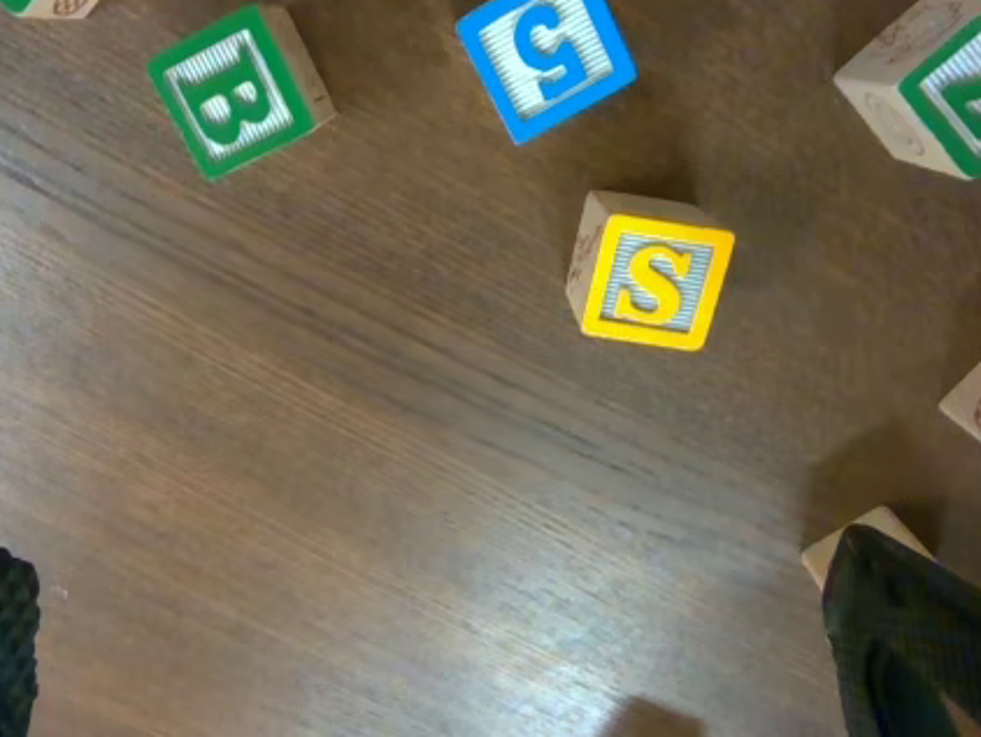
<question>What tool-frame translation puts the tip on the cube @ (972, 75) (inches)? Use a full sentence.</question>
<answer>Measured from the fingertips in the gripper frame, the cube @ (972, 75) lies 4.7 inches right, 1.9 inches up and 3.6 inches forward.</answer>
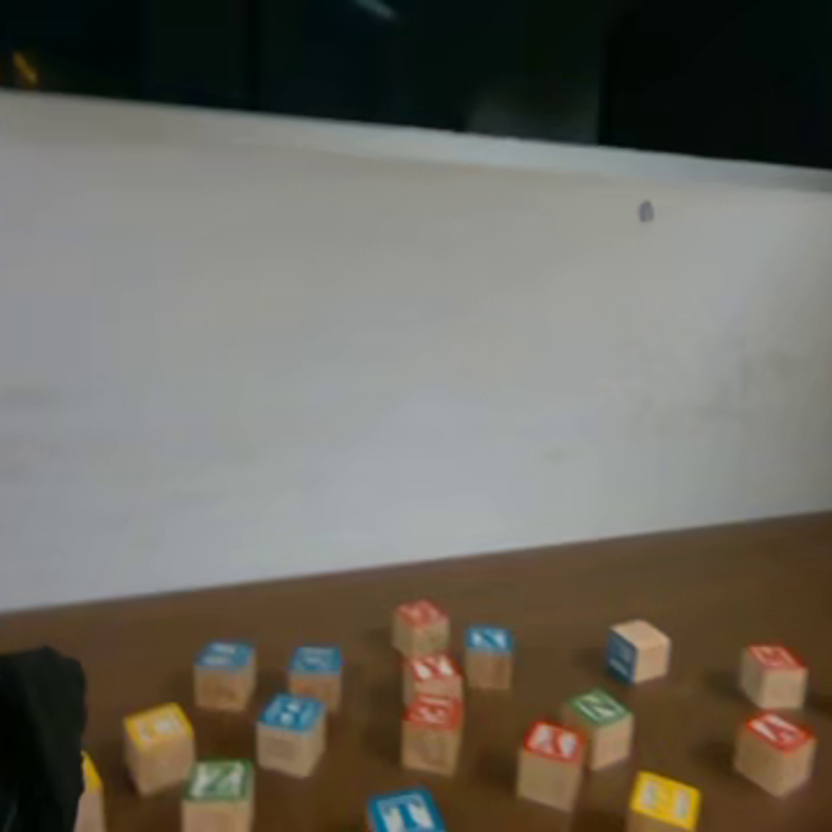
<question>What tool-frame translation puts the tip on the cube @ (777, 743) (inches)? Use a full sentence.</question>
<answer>Measured from the fingertips in the gripper frame, the cube @ (777, 743) lies 7.4 inches right, 11.2 inches down and 9.2 inches forward.</answer>
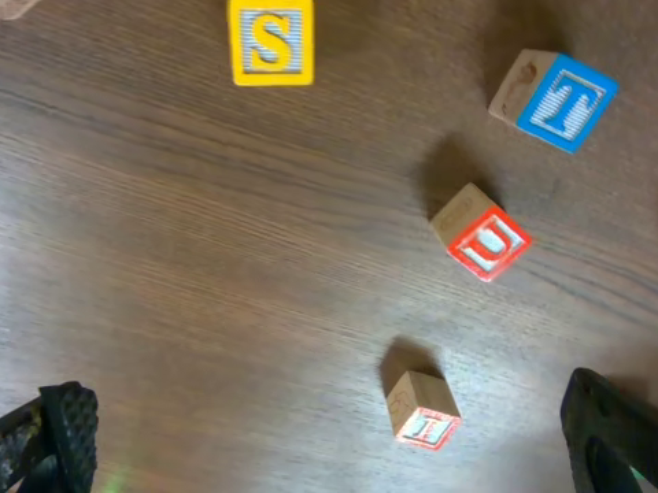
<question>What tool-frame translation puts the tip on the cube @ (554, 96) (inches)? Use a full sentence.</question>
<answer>Measured from the fingertips in the gripper frame, the cube @ (554, 96) lies 3.7 inches right, 1.9 inches up and 4.4 inches forward.</answer>
